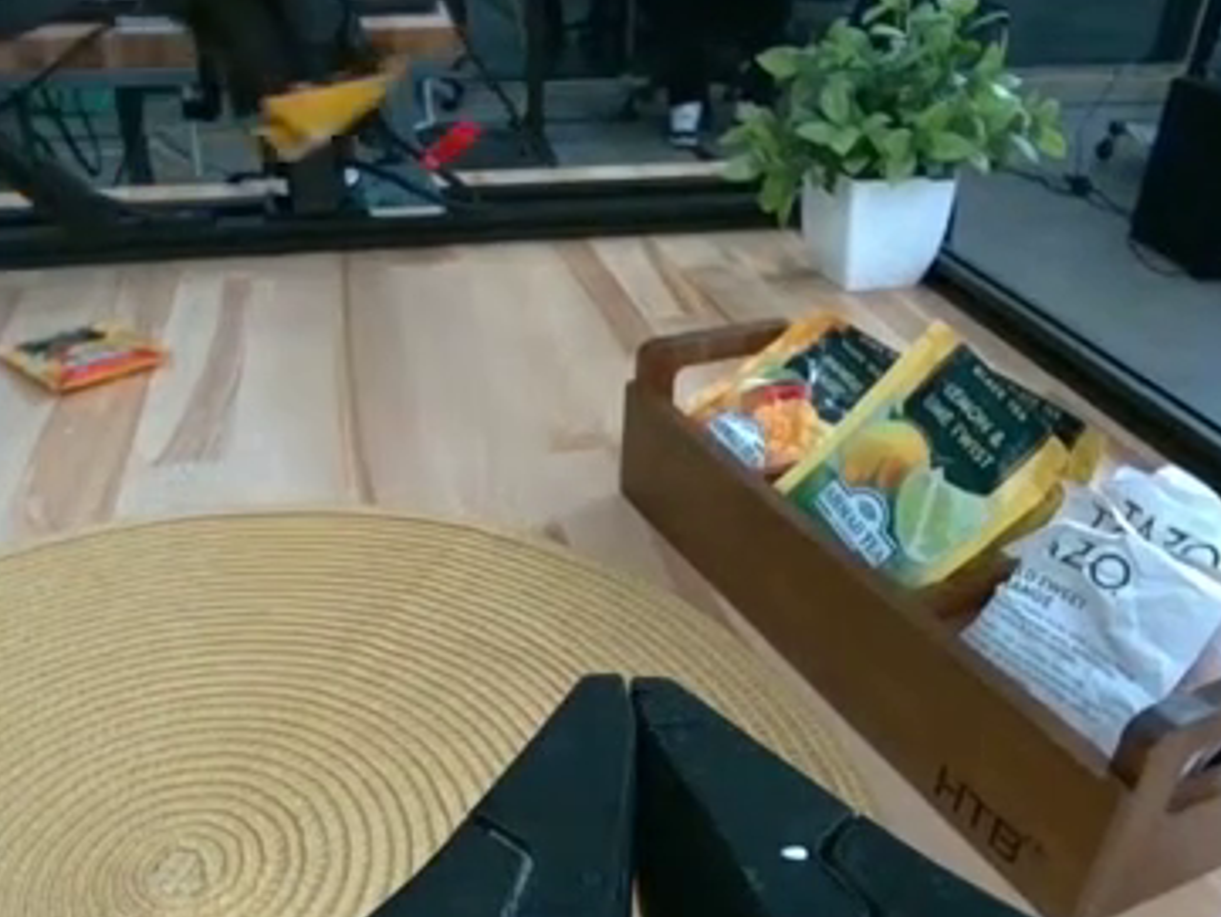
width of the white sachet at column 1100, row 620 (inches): 2
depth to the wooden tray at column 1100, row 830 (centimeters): 26
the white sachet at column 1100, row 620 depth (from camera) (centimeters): 28
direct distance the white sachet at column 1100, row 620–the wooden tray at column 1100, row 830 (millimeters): 52
